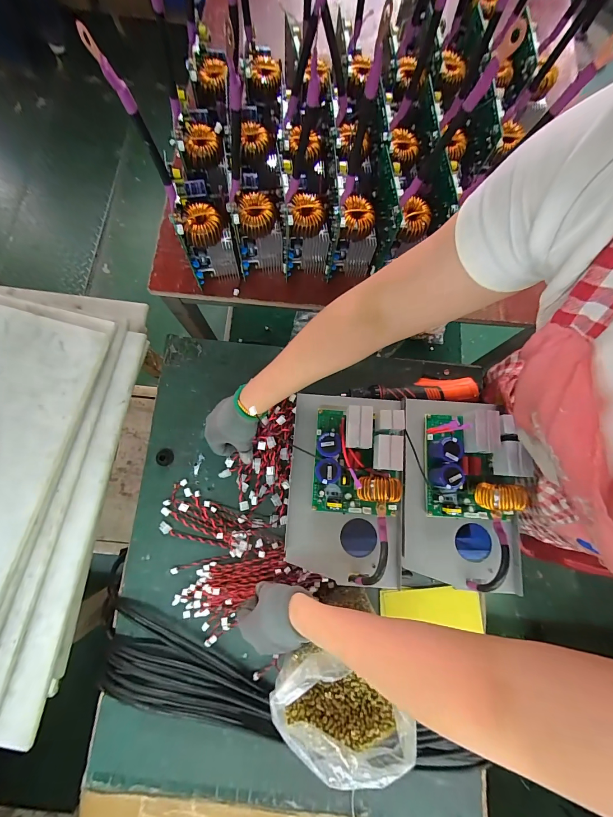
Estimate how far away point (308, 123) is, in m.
0.483
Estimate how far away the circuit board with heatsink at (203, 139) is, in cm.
51.6
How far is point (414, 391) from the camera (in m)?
0.562
